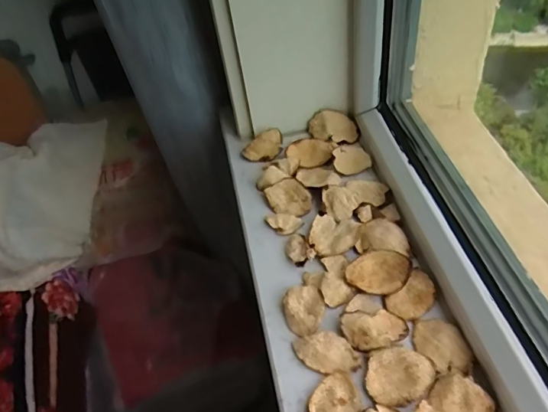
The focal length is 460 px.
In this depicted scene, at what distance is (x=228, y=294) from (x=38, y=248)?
1.257ft

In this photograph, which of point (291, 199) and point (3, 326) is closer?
point (291, 199)

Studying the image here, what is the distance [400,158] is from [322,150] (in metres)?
0.097

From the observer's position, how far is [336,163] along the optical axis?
1.689ft

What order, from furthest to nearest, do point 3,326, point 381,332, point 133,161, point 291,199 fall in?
1. point 133,161
2. point 3,326
3. point 291,199
4. point 381,332

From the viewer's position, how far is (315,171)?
20.67 inches

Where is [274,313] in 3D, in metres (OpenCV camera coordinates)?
(0.001, 0.096, 0.416)

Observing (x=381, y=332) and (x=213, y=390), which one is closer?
(x=381, y=332)

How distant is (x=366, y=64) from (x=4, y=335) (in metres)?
0.766

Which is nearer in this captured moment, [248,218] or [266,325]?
[266,325]

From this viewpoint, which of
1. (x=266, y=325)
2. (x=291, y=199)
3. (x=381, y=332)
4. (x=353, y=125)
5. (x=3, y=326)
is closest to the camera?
(x=381, y=332)

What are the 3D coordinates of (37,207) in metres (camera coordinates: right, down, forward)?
(-0.460, 0.002, 0.903)

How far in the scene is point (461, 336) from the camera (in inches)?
14.65

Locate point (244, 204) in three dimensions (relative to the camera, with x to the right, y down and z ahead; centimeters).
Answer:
(-3.2, -0.1, 51.4)

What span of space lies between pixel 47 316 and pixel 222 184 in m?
0.409

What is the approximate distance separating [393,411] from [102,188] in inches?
31.05

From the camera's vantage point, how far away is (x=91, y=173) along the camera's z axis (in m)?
0.977

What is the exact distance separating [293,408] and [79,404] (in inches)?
26.05

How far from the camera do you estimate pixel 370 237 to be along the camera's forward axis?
448mm

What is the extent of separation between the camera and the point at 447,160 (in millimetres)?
489

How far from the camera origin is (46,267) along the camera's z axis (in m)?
0.918

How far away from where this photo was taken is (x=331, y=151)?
1.738ft

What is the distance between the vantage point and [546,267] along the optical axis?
17.22 inches
